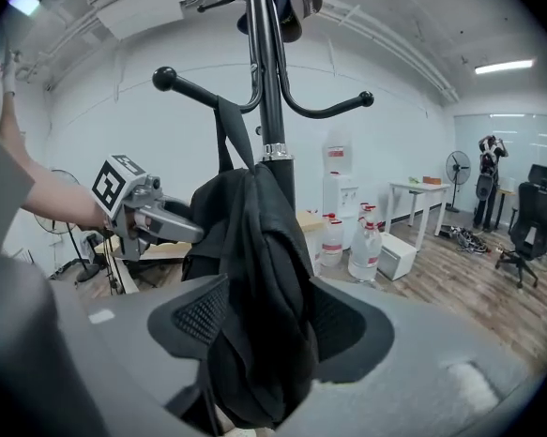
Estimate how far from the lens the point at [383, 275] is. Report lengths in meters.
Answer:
It's roughly 1.083m from the lens.
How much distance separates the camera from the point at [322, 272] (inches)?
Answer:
Its depth is about 50.3in.
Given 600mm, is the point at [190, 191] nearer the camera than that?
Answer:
Nope.
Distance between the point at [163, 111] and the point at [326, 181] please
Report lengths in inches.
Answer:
It's about 72.2in.
